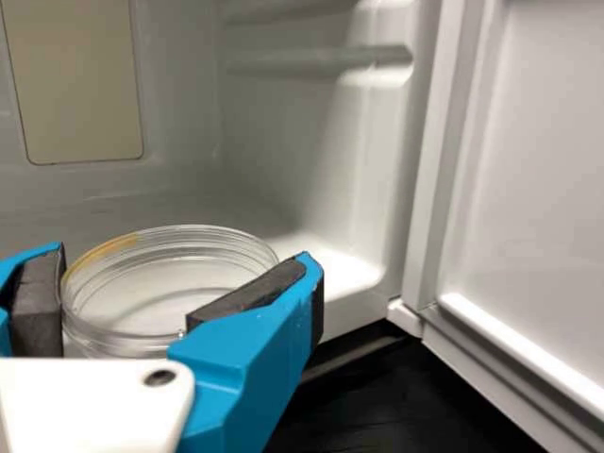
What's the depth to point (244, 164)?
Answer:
45.4 centimetres.
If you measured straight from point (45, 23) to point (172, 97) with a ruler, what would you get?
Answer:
12.7 centimetres.
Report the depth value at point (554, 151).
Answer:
17.9 centimetres.
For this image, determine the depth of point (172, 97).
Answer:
45.8 centimetres.
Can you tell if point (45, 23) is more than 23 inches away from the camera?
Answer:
No.
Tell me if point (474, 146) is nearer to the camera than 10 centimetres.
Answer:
No.
